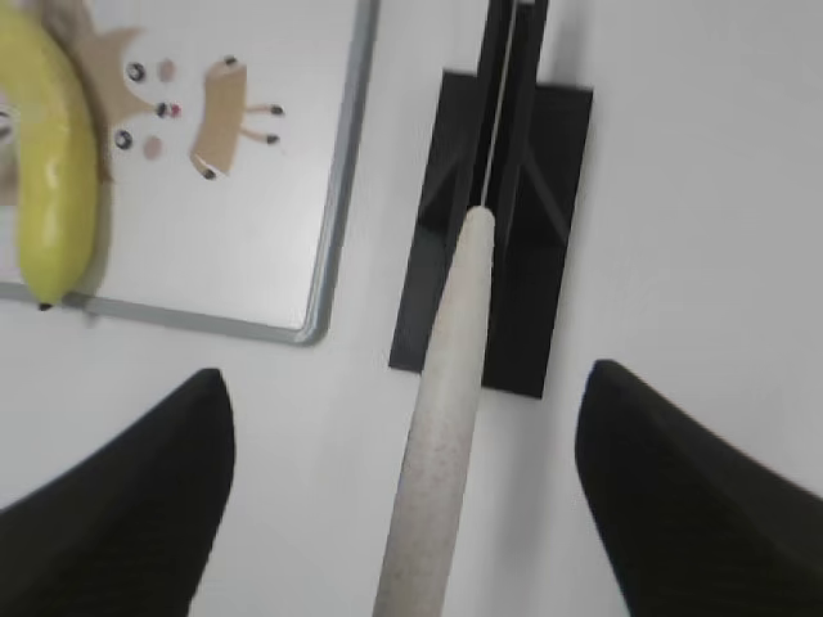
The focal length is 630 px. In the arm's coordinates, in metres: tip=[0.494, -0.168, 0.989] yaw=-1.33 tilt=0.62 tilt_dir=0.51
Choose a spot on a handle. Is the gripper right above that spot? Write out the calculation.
Handle: at (444, 438)
Going straight down, the gripper lands at: (443, 408)
Offset right in the picture: about 0.000 m
Offset up in the picture: about -0.008 m
Picture right, in the arm's axes = (cos(yaw), sin(yaw)) = (cos(-1.33), sin(-1.33)) = (0.238, -0.971)
Picture up, in the arm's axes = (-sin(yaw), cos(yaw)) = (0.971, 0.238)
Move = offset right * picture right + offset up * picture up = 0.000 * (0.238, -0.971) + (-0.008) * (0.971, 0.238) = (-0.008, -0.002) m
Target = tip + move = (0.494, -0.168) + (-0.008, -0.002) = (0.486, -0.170) m
Length of the move = sqrt((-0.008)^2 + (-0.002)^2) = 0.008 m
Lined up (within 0.02 m)? 0.008 < 0.02, so yes
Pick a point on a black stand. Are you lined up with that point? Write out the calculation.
Black stand: at (540, 193)
Going straight down, the gripper lands at: (443, 408)
Offset right in the picture: about 0.033 m
Offset up in the picture: about 0.084 m
Picture right, in the arm's axes = (cos(yaw), sin(yaw)) = (cos(-1.33), sin(-1.33)) = (0.238, -0.971)
Picture up, in the arm's axes = (-sin(yaw), cos(yaw)) = (0.971, 0.238)
Move = offset right * picture right + offset up * picture up = 0.033 * (0.238, -0.971) + 0.084 * (0.971, 0.238) = (0.089, -0.012) m
Target = tip + move = (0.494, -0.168) + (0.089, -0.012) = (0.583, -0.180) m
Length of the move = sqrt(0.089^2 + (-0.012)^2) = 0.090 m
Lined up (within 0.02 m)? 0.090 >= 0.02, so no
